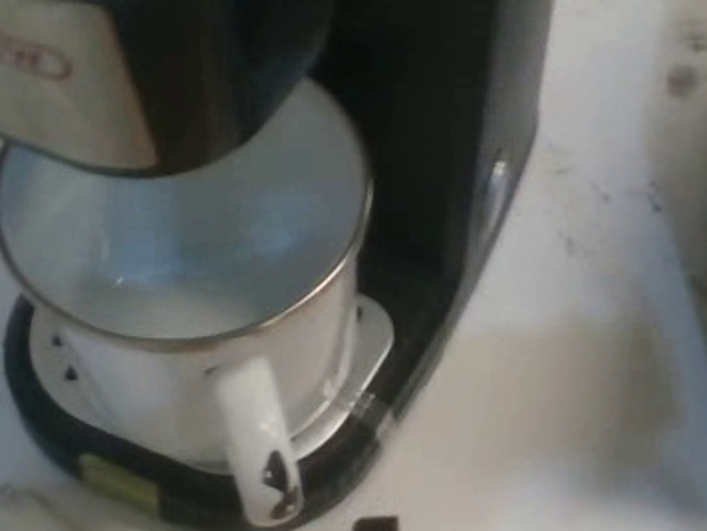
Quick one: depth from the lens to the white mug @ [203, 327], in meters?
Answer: 0.273 meters
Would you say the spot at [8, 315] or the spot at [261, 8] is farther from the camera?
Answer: The spot at [8, 315]
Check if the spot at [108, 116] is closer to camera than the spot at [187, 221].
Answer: Yep
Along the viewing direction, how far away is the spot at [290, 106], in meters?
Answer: 0.293 meters
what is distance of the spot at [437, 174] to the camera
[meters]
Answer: 0.319 meters
